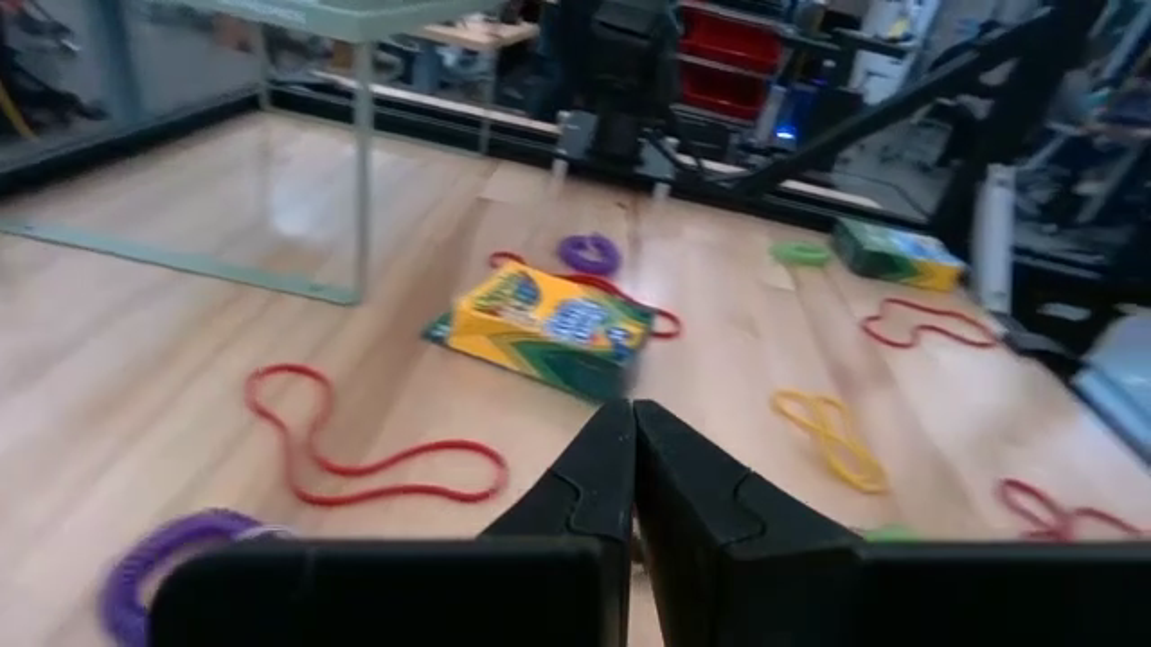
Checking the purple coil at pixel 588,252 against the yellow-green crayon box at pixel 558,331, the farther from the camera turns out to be the purple coil.
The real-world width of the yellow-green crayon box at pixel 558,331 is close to 0.098 metres.
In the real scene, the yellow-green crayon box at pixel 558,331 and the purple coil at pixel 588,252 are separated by 0.148 metres, point to point.
